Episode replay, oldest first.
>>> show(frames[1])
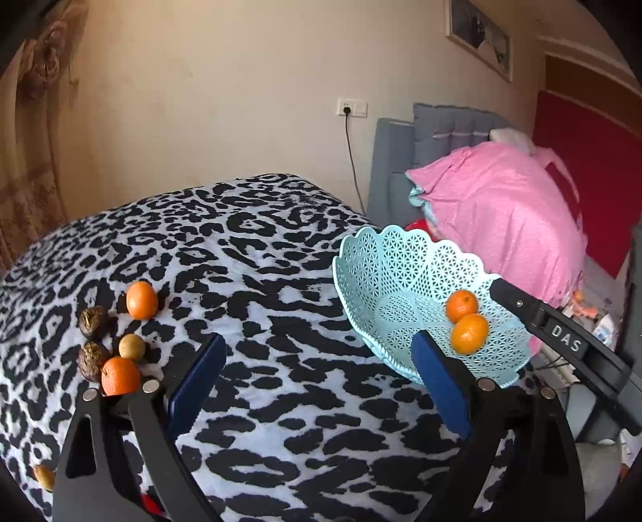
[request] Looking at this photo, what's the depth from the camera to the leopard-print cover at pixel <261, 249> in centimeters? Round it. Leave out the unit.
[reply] 32
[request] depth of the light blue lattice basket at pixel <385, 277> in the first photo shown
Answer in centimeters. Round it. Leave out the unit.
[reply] 28
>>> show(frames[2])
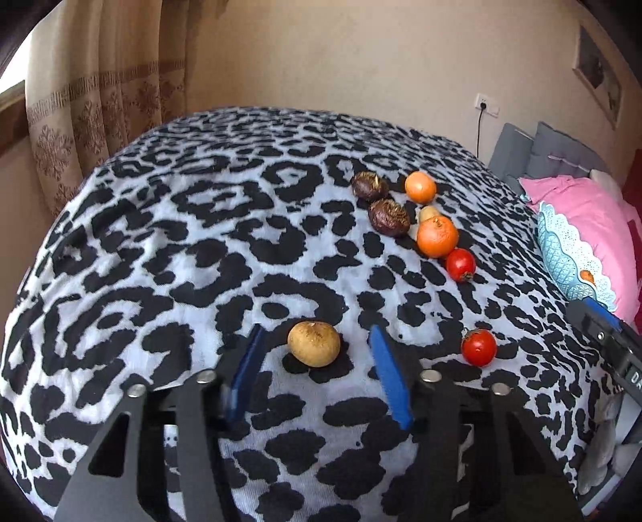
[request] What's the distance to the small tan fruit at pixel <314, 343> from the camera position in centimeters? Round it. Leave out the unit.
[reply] 12
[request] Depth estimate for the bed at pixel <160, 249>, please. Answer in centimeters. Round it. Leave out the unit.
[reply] 17
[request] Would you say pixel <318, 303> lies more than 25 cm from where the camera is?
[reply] no
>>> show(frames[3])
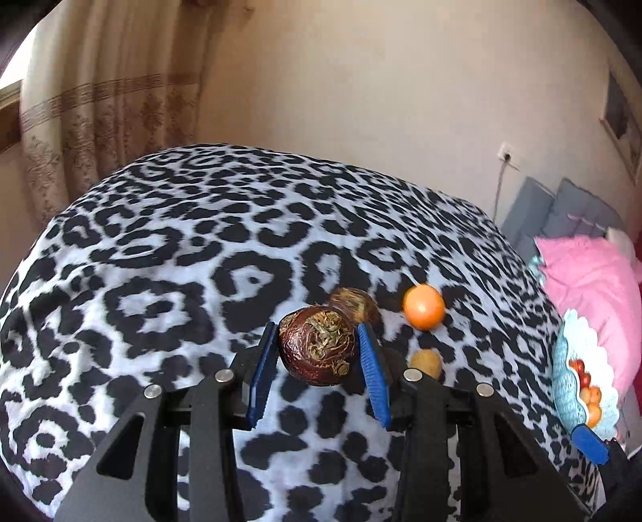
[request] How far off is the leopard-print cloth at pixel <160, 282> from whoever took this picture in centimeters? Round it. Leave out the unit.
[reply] 17
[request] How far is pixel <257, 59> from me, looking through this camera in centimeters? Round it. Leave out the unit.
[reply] 75
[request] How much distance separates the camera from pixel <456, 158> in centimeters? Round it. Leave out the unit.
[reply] 95
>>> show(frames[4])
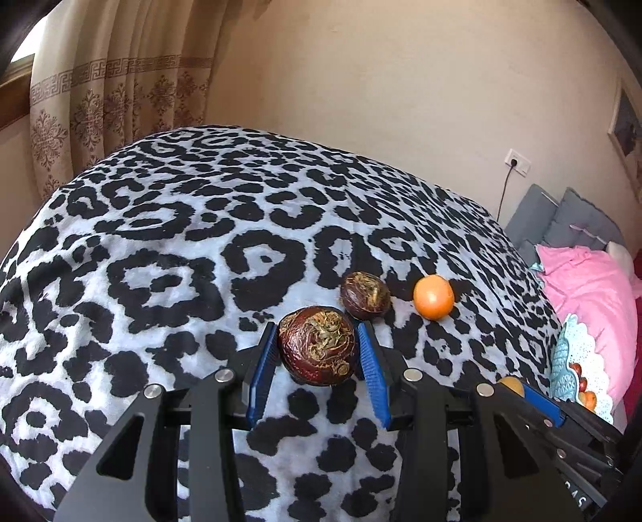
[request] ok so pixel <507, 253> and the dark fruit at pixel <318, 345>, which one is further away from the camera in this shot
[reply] pixel <507, 253>
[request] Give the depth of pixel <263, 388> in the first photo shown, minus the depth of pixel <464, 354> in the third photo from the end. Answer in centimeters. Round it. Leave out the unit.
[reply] 4
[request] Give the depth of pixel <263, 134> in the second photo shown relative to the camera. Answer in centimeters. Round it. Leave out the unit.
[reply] 34
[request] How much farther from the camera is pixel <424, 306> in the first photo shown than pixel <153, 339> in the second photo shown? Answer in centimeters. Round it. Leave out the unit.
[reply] 14
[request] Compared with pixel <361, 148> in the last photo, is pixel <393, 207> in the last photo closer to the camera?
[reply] yes
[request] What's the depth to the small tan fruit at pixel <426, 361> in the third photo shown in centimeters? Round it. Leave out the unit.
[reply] 16
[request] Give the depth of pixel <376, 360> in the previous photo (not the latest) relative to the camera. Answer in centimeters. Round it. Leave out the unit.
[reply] 9
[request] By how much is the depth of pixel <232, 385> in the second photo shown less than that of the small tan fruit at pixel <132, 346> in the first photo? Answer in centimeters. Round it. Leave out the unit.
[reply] 9
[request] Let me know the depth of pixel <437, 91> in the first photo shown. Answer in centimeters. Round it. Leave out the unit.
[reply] 119
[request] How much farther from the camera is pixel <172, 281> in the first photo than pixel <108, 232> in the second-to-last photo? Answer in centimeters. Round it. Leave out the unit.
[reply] 7
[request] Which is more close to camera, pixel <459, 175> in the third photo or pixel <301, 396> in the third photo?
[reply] pixel <301, 396> in the third photo
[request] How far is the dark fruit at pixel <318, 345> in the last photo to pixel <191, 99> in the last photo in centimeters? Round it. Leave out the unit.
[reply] 118
